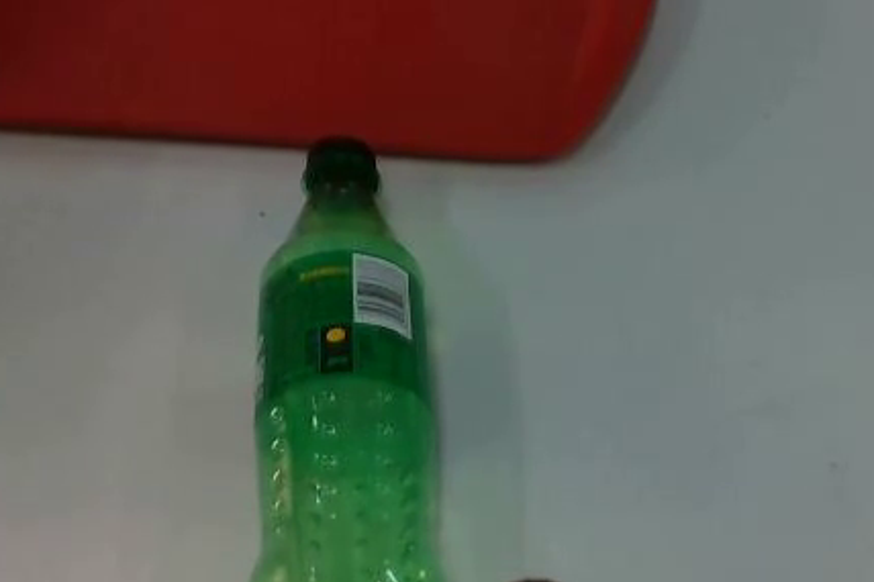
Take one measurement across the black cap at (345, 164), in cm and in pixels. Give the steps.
Physical span ≈ 2.8 cm
Endpoints: (307, 163), (376, 165)
Apparent span = sqrt((376 - 307)^2 + (165 - 163)^2) = 69 px
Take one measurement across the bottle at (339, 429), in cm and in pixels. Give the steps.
Physical span ≈ 5.9 cm
Endpoints: (256, 429), (433, 429)
Apparent span = 433 - 256 = 177 px
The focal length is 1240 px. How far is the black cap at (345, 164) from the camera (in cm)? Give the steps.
Distance = focal length * physical span / apparent span = 1240 * 2.8 / 69 = 50.3 cm
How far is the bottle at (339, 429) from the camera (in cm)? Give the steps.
Distance = focal length * physical span / apparent span = 1240 * 5.9 / 177 = 41.3 cm
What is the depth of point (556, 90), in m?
0.602
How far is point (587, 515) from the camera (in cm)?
45.3
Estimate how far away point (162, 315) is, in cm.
52.1
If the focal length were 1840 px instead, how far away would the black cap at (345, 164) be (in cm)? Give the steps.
Distance = focal length * physical span / apparent span = 1840 * 2.8 / 69 = 74.7 cm
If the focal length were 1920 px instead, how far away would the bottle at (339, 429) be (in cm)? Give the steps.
Distance = focal length * physical span / apparent span = 1920 * 5.9 / 177 = 64.0 cm
